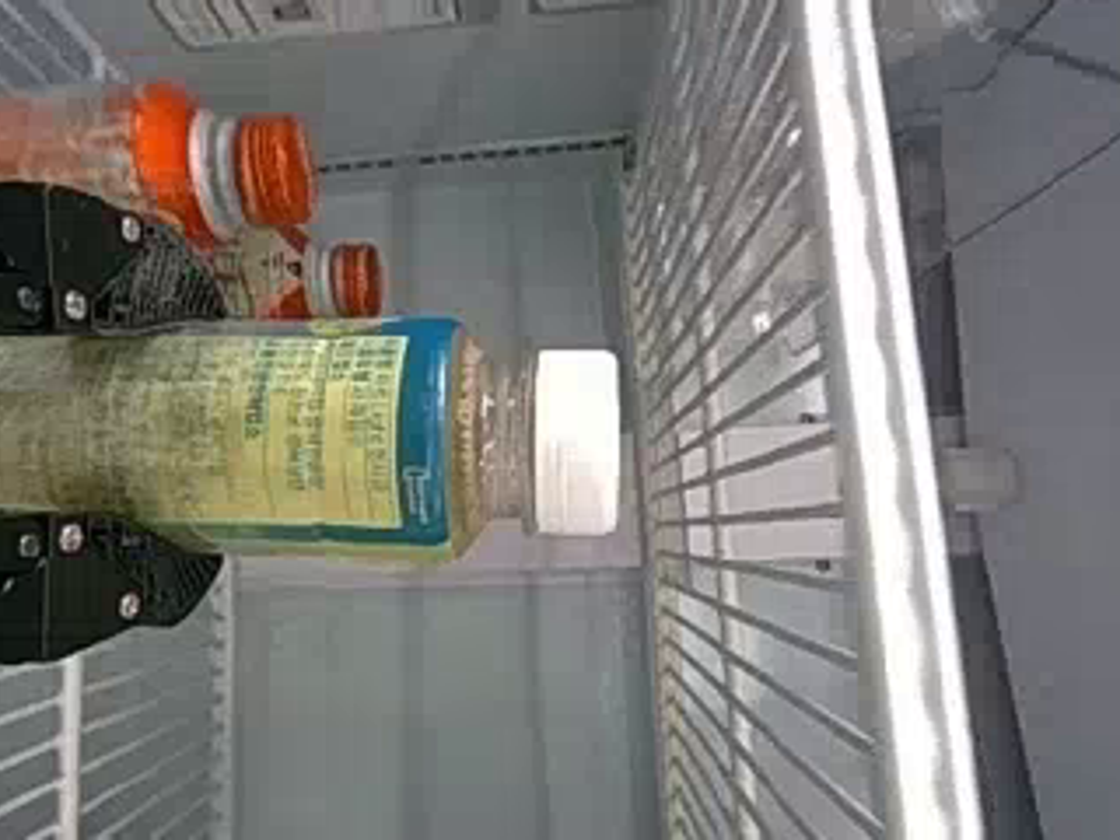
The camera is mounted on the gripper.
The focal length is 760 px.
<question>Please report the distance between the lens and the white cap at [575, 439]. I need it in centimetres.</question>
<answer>15.4 centimetres.</answer>
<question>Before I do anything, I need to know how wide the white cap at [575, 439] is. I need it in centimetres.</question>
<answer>1.8 centimetres.</answer>
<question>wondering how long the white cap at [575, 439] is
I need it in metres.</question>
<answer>0.038 metres.</answer>
